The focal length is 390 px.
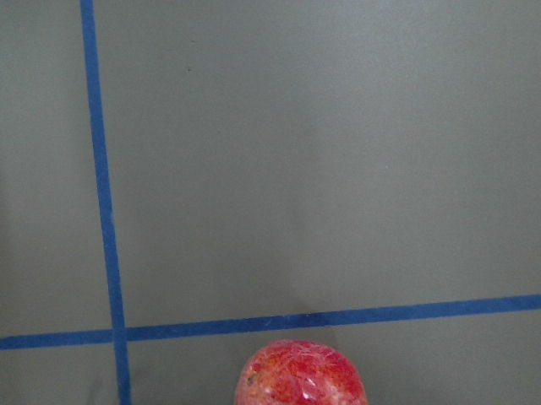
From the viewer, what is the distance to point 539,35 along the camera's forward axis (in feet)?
0.866

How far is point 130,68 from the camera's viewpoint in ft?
0.951

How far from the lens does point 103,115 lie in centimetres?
29.1

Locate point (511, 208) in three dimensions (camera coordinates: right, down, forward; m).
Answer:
(0.163, 0.005, 0.263)

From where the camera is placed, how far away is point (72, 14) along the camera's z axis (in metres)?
0.296

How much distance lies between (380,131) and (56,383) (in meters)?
0.300

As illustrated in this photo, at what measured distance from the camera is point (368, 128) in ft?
0.895

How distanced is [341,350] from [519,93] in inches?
8.43

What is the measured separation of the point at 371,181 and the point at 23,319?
0.909ft

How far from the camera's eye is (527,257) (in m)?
0.261

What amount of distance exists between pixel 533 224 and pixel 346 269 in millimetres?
129

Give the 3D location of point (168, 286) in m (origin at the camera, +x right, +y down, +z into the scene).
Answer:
(-0.074, 0.062, 0.283)

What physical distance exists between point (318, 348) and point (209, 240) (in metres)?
0.107

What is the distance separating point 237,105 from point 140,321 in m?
0.172

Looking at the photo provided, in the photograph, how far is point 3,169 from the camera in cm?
29.7

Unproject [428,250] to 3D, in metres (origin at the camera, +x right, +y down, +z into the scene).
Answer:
(0.108, 0.034, 0.267)

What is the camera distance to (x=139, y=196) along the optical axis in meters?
0.287

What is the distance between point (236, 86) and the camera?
282 mm
